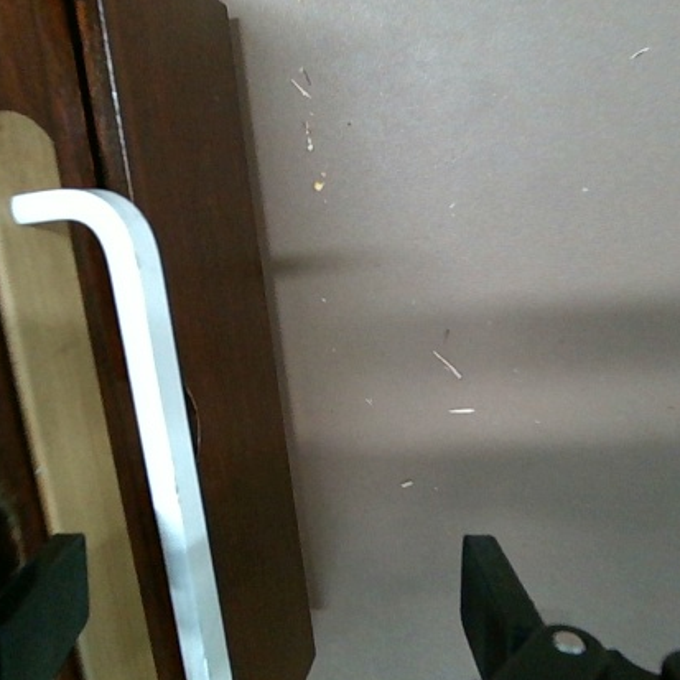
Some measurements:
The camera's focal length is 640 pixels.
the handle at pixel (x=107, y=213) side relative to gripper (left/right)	Left
